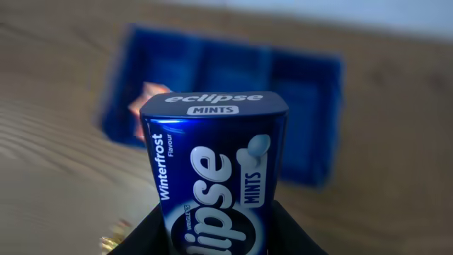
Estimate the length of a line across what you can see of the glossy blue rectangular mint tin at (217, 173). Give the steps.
True span ~ 3.4 cm
Edge pixels: (153, 173), (277, 173)
Span in the image = 277 - 153 = 124 px
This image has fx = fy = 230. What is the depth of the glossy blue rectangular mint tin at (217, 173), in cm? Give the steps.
Depth = focal length * true span / span in the image = 230 * 3.4 / 124 = 6.3 cm
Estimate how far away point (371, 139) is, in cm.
35.3
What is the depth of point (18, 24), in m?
0.44
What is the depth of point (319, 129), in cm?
31.5
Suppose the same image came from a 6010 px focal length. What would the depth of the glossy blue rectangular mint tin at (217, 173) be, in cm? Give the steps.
Depth = focal length * true span / span in the image = 6010 * 3.4 / 124 = 164.8 cm
